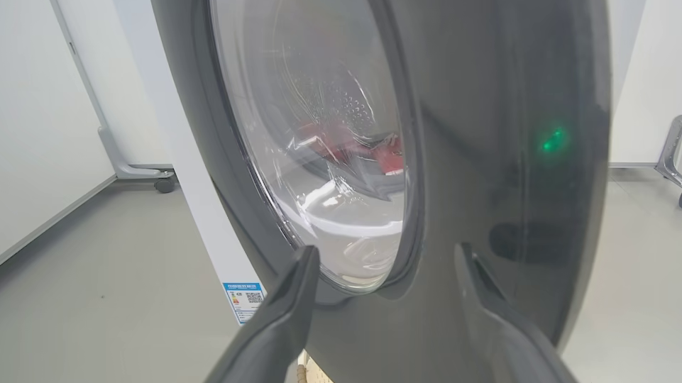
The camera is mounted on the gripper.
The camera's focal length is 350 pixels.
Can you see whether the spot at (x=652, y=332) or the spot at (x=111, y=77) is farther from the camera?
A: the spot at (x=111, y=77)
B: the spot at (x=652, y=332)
A
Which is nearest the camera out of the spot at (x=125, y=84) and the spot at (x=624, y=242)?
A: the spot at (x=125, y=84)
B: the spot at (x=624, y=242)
B
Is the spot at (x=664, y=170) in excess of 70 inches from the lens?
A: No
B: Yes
A
